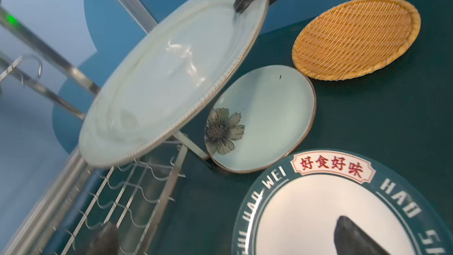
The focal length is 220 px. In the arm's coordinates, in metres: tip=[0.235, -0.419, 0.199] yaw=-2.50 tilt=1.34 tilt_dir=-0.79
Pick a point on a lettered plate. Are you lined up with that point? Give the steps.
Lettered plate: at (298, 225)
Spot straight below the gripper: below the picture
Offset right in the picture ~ -0.010 m
Offset up in the picture ~ 0.054 m
Picture right, in the arm's axes = (cos(yaw), sin(yaw)) = (cos(-2.50), sin(-2.50)) = (-0.801, -0.598)
Picture up, in the arm's axes = (-sin(yaw), cos(yaw)) = (0.598, -0.801)
Move = offset right * picture right + offset up * picture up = -0.010 * (-0.801, -0.598) + 0.054 * (0.598, -0.801) = (0.040, -0.037) m
Target = tip + move = (0.235, -0.419) + (0.040, -0.037) = (0.275, -0.456) m
Length of the move = sqrt(0.040**2 + (-0.037)**2) = 0.054 m
Lined up (within 0.02 m)? 0.054 >= 0.02, so no
